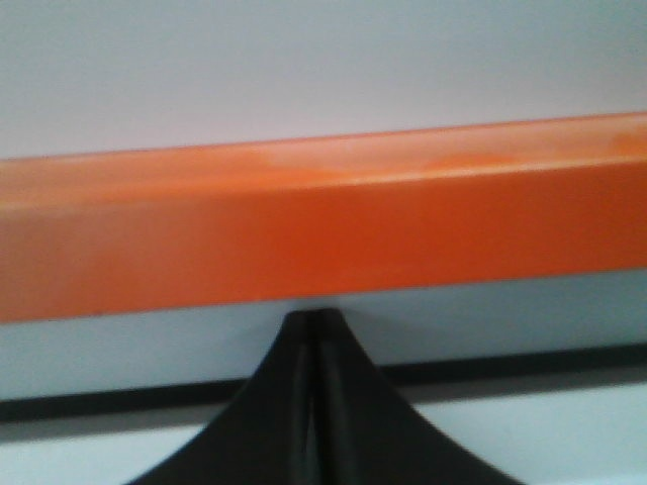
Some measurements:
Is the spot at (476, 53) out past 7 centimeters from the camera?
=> Yes
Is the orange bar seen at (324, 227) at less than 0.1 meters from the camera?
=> Yes
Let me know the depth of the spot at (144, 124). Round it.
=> Its depth is about 9 centimeters.
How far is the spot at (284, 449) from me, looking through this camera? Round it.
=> 6 centimeters.
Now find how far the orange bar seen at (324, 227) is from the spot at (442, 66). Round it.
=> Approximately 4 centimeters.
